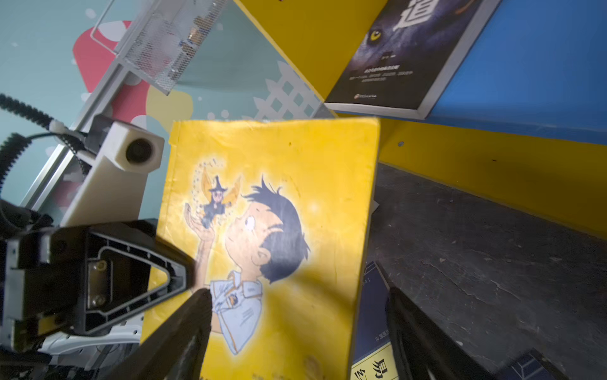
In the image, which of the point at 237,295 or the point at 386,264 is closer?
the point at 237,295

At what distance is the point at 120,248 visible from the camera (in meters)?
0.14

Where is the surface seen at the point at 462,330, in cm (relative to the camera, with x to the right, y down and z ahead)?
(16.6, 14.0, 21.3)

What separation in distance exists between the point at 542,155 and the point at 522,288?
0.13m

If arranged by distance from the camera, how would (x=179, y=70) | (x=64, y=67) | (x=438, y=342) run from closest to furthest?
(x=438, y=342) → (x=179, y=70) → (x=64, y=67)

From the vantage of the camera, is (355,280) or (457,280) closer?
(355,280)

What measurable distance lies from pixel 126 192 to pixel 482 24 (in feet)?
1.07

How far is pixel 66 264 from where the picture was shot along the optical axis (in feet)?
0.46

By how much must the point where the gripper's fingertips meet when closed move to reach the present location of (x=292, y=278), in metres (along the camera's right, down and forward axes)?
(-0.002, -0.003, 0.018)

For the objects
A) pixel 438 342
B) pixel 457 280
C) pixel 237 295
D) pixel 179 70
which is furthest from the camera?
pixel 179 70

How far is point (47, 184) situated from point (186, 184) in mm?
552

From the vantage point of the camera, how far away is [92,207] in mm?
151

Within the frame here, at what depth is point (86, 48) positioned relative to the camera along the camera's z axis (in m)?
0.43

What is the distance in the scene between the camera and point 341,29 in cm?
27.7

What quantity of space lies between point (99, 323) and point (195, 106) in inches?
20.09

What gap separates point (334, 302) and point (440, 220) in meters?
0.24

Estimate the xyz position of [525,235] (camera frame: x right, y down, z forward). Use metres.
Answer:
(0.228, 0.051, 0.213)

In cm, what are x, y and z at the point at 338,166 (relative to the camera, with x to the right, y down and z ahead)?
(2.0, -0.7, 10.5)

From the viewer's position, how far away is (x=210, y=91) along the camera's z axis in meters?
0.56

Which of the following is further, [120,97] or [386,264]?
[120,97]

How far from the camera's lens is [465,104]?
0.547 ft

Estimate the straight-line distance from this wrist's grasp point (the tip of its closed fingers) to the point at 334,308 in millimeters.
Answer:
21

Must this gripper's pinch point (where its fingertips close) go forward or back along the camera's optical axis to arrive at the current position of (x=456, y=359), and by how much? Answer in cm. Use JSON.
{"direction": "back", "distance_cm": 3.4}

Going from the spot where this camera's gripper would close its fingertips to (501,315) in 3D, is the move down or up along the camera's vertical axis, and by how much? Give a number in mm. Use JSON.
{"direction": "down", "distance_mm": 67}

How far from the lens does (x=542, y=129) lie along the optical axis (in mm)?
129

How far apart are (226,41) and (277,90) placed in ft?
0.57

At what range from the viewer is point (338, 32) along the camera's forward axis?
276 mm
